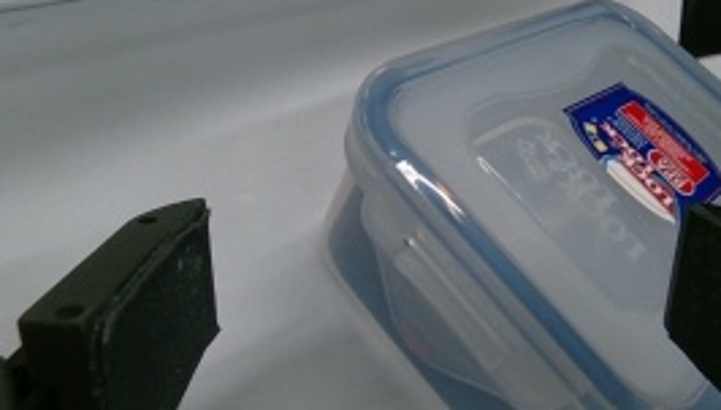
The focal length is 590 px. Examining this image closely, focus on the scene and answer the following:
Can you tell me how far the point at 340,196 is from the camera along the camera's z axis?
14.9 cm

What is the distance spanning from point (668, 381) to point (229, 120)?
0.128 metres

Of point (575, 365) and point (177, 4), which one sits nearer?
point (575, 365)

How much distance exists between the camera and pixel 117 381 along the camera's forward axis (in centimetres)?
7.3

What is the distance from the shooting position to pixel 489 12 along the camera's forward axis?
9.97 inches

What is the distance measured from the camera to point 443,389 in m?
0.137

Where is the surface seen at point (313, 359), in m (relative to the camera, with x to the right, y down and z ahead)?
(-0.011, 0.036, 0.137)

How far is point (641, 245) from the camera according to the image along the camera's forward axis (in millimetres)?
117

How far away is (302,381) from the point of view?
0.133m

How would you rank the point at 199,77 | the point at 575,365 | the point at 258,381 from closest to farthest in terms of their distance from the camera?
the point at 575,365, the point at 258,381, the point at 199,77

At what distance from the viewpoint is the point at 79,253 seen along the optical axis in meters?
0.134

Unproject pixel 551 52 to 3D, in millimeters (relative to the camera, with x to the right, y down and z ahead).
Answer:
(49, -39, 149)

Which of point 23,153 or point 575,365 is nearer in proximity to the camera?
point 575,365

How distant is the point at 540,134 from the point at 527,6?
0.163 m

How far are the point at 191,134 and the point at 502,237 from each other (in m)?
0.096

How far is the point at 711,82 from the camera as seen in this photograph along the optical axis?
0.170 m

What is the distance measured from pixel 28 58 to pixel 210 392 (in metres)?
0.104

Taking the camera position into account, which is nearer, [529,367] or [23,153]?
[529,367]

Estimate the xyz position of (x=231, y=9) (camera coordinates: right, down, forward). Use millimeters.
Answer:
(-43, -65, 200)

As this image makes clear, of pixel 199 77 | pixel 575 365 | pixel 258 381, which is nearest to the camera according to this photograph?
pixel 575 365

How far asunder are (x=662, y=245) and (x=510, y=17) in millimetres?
165

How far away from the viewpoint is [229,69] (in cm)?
18.3

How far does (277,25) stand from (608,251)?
13.8 cm
